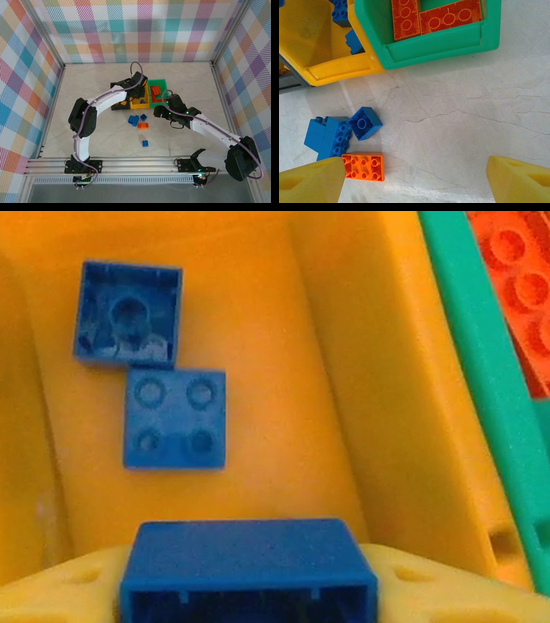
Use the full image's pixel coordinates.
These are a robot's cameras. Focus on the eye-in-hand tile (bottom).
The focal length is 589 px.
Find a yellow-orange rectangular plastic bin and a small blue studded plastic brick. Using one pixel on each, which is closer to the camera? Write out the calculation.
Yellow-orange rectangular plastic bin: pixel (400, 366), depth ≈ 14.9 cm
Small blue studded plastic brick: pixel (250, 592), depth ≈ 7.8 cm
Compare the depths: 7.8 < 14.9
Closer: small blue studded plastic brick
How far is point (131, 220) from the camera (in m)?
0.181
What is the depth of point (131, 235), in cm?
19.2
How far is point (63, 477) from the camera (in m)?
0.194
